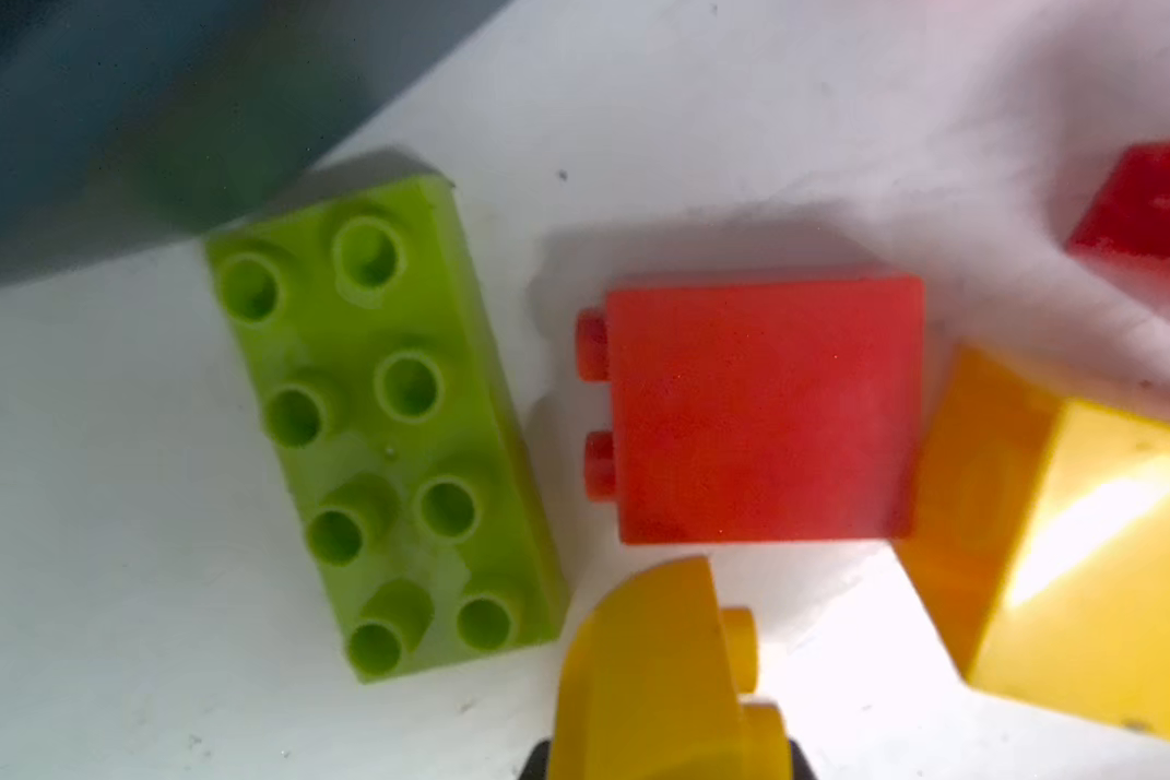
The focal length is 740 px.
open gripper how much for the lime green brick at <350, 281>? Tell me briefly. roughly 1.3 inches
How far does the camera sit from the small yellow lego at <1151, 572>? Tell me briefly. About 3.1 inches from the camera.
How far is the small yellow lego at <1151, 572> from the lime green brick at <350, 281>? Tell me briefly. Around 3.8 inches, point to point.
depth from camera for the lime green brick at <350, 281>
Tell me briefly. Roughly 3.6 inches.
